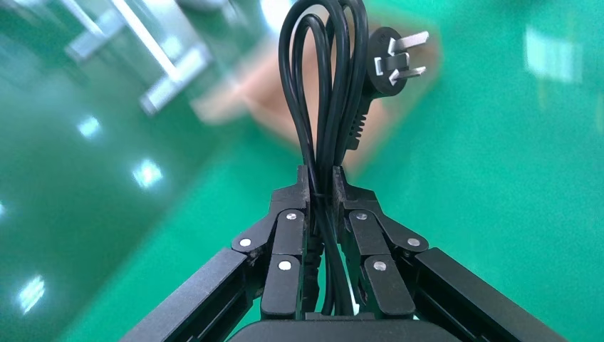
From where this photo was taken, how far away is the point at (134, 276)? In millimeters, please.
About 456 mm from the camera.
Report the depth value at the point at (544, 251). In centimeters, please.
36.4 cm.
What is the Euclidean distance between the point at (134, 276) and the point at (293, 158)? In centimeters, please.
~29.6 cm
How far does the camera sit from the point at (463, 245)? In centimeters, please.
38.5 cm, roughly.
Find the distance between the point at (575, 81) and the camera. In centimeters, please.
That's 46.1 cm.
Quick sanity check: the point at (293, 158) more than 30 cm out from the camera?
yes
